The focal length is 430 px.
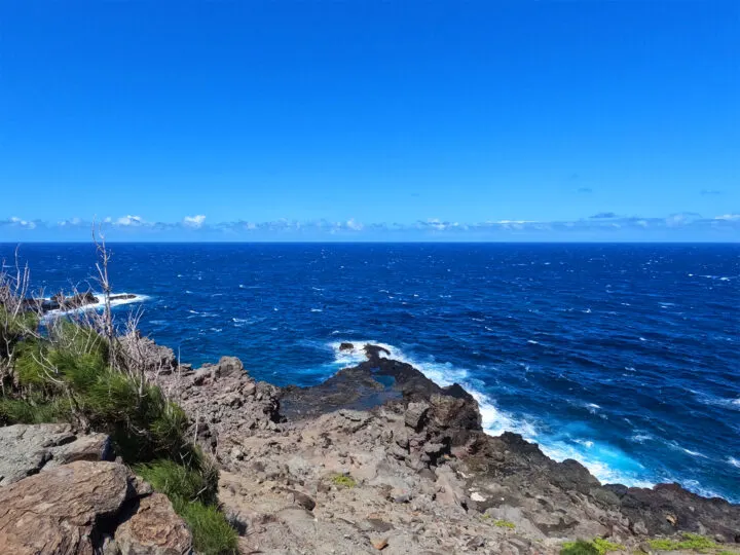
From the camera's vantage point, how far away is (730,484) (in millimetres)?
31453

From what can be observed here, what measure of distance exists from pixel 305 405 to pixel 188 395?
440 inches

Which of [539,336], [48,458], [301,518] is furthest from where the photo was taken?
[539,336]

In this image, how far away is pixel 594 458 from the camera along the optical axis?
34906 mm

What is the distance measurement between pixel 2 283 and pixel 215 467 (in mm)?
11912

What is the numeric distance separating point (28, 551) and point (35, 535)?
0.30 m

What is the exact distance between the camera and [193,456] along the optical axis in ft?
45.0

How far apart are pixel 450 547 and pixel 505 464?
1545 centimetres

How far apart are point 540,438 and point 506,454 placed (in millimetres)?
6273

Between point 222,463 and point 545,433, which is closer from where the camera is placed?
point 222,463

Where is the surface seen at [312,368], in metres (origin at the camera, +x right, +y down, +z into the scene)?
(-6.99, 11.14, 53.28)

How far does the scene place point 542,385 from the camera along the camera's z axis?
47781 millimetres

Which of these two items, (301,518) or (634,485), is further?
(634,485)

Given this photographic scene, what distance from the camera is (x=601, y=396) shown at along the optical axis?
44.9 m

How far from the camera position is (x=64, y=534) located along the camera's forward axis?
324 inches

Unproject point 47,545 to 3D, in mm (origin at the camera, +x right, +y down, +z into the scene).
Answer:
(-5865, 4873, 7918)

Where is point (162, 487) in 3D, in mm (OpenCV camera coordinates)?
(-5650, 5734, 11867)

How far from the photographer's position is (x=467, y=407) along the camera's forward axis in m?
37.2

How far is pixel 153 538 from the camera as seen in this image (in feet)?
30.7

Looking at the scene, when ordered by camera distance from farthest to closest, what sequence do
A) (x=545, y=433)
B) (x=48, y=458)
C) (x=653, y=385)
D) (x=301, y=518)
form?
(x=653, y=385)
(x=545, y=433)
(x=301, y=518)
(x=48, y=458)

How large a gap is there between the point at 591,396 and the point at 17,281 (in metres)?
47.7

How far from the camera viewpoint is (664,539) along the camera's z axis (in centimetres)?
2519

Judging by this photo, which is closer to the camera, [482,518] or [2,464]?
[2,464]
